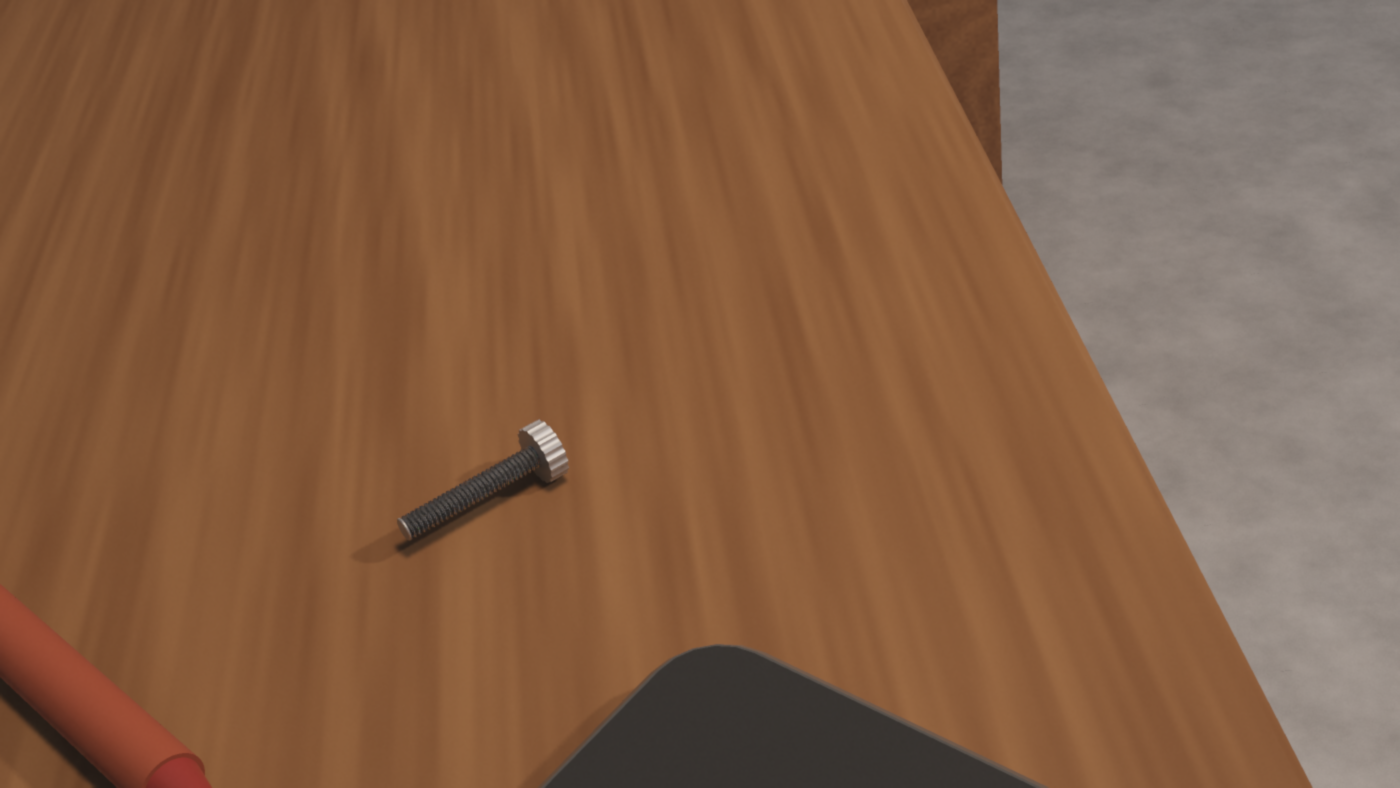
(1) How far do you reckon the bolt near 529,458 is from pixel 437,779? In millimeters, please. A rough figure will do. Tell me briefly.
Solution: A string stretched from the bolt near 529,458 to pixel 437,779 would measure 58 millimetres.
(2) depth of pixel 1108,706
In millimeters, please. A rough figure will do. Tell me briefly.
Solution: Looking through the camera, pixel 1108,706 is about 218 millimetres away.
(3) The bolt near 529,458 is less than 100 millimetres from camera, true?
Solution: No.
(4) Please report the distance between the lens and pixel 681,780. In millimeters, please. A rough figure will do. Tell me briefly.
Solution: From the lens, pixel 681,780 is about 207 millimetres away.
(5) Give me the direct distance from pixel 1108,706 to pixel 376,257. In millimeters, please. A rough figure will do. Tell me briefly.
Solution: A string stretched from pixel 1108,706 to pixel 376,257 would measure 173 millimetres.
